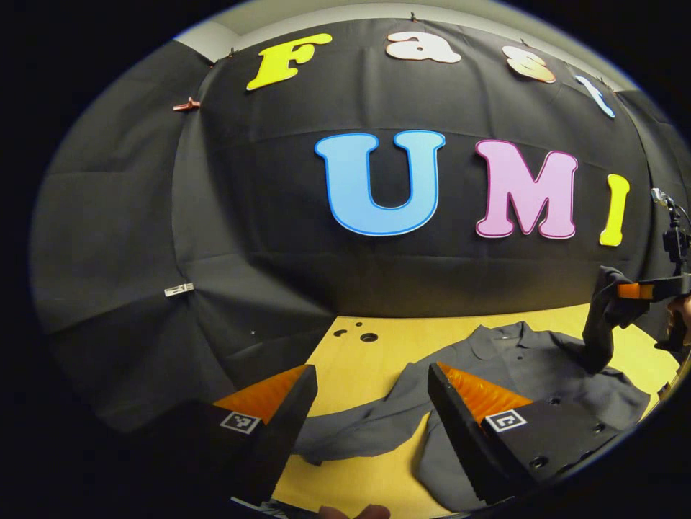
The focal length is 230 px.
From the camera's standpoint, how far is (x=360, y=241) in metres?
0.620

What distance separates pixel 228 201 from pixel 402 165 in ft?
1.692

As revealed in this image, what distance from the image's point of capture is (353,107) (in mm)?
490

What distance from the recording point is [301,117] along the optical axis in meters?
0.516

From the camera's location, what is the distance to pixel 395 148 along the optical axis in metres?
0.512

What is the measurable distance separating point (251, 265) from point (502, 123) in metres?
0.899

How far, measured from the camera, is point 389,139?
506mm

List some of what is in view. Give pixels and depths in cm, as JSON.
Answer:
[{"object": "yellow table", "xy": [371, 360], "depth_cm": 52.5}, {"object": "dark grey collared shirt", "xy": [530, 367], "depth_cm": 35.7}]

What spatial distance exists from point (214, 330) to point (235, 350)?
10.3cm

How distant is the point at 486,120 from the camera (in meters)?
0.429

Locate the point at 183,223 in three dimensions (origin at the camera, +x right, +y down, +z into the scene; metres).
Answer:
(-0.480, -0.122, 0.549)

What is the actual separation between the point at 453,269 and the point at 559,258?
37.8 cm

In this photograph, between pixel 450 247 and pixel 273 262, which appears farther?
pixel 273 262

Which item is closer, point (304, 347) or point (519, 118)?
point (519, 118)

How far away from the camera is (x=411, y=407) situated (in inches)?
12.49

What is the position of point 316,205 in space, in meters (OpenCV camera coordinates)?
(-0.080, -0.163, 0.600)

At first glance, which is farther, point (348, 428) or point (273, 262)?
point (273, 262)

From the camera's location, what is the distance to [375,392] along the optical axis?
40.8 cm
